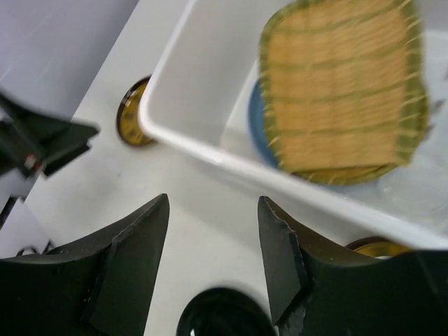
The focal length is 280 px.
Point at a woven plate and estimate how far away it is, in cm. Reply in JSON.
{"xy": [342, 91], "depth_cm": 31.4}
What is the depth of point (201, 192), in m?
0.44
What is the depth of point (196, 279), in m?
0.40
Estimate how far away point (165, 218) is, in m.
0.15
